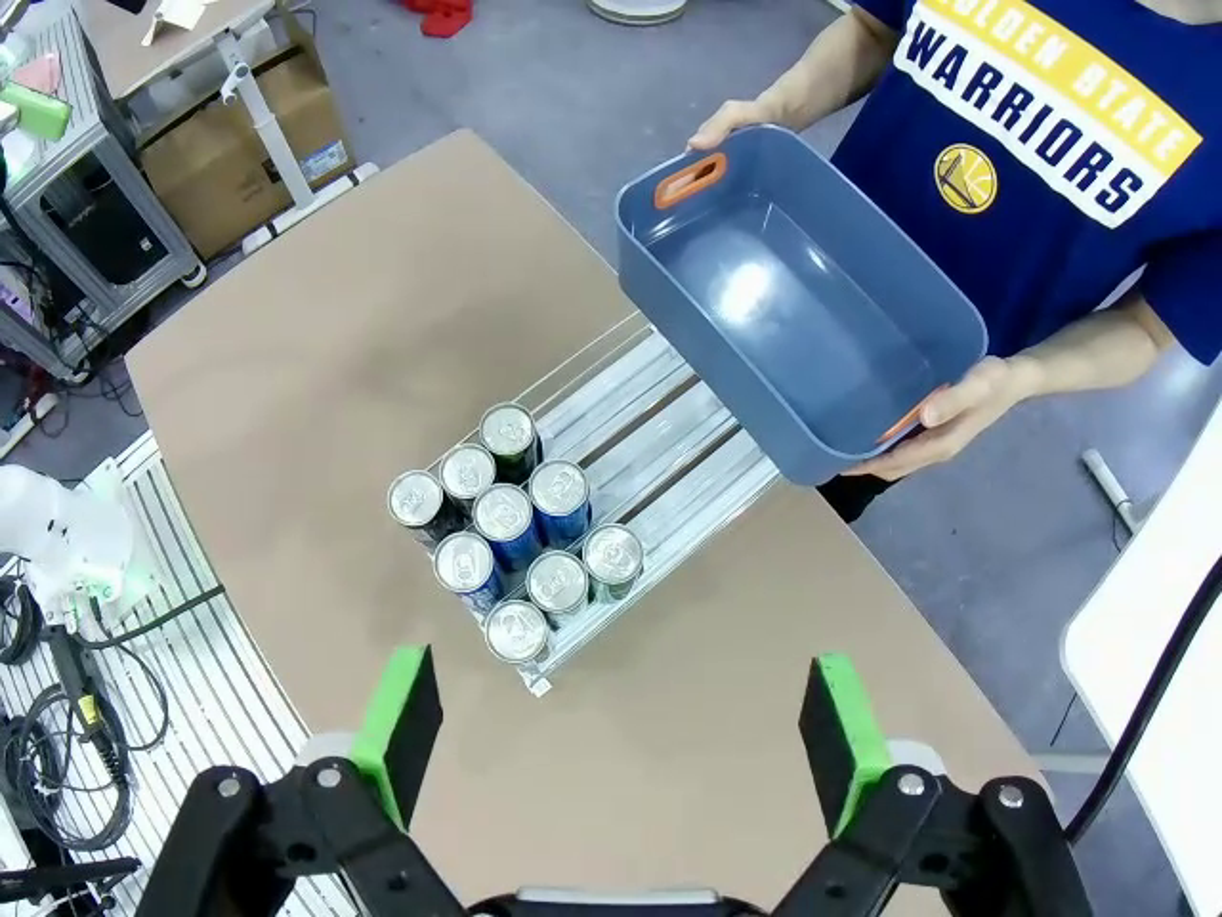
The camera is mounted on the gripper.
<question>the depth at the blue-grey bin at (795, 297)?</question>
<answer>58.2 cm</answer>
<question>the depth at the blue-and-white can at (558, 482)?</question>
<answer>59.0 cm</answer>
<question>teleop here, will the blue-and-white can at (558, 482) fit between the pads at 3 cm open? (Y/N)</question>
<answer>N</answer>
